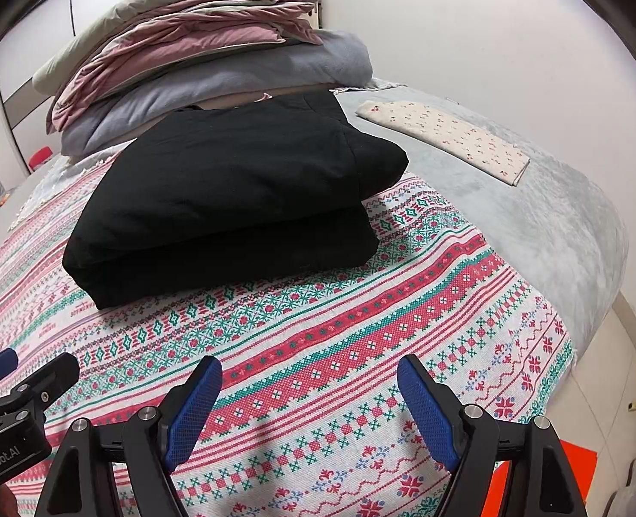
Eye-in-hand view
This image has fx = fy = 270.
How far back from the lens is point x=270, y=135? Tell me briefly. Around 218 millimetres.
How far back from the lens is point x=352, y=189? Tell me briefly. Around 185 millimetres.
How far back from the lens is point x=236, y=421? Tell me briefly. Around 145 millimetres.
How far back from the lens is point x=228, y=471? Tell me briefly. Around 121 millimetres.
